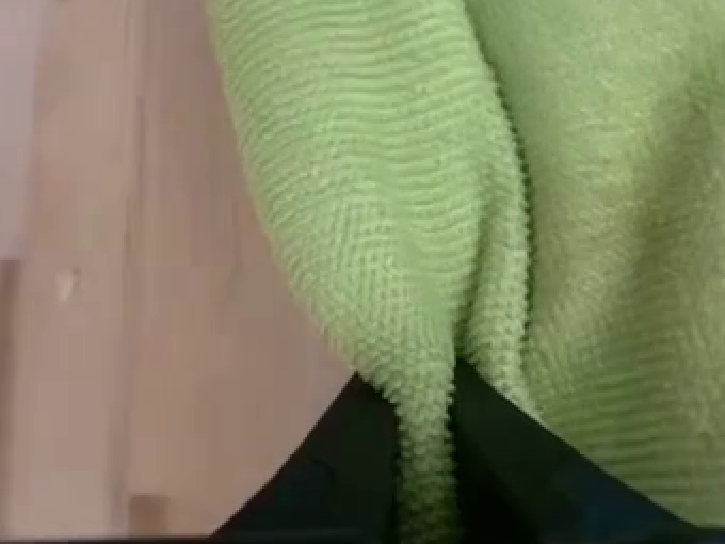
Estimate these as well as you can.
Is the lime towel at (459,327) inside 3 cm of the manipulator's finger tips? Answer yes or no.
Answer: yes
